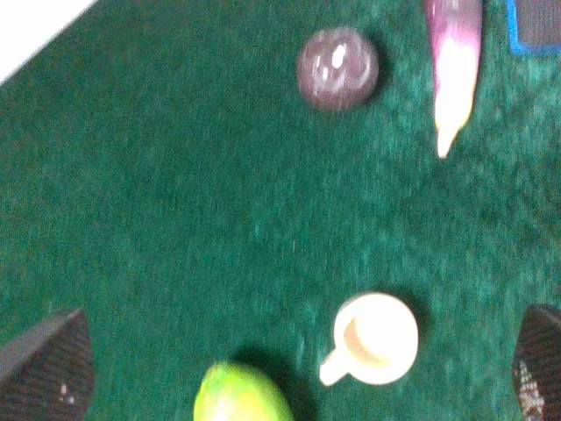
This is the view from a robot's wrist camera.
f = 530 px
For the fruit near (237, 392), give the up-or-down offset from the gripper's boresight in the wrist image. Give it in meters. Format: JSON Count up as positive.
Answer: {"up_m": -0.168}
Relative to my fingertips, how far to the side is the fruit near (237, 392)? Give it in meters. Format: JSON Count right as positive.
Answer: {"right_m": -0.034}
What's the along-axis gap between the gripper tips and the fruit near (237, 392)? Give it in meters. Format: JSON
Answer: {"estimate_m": 0.173}
